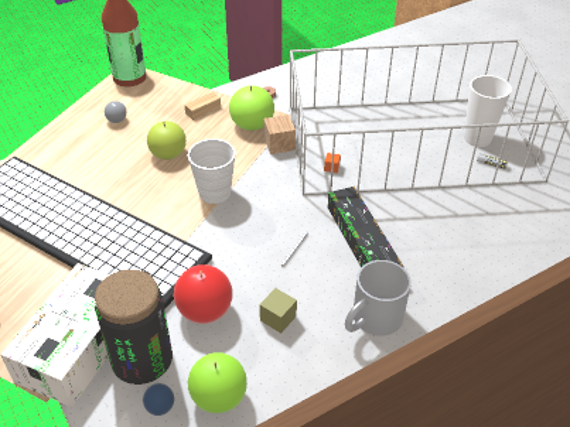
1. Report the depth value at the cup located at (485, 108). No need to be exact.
About 122 cm.
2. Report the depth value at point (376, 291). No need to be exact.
About 103 cm.
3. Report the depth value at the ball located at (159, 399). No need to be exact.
About 88 cm.
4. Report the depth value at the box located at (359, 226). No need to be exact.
About 109 cm.
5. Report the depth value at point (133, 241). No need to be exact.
About 110 cm.
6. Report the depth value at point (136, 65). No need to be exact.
About 139 cm.
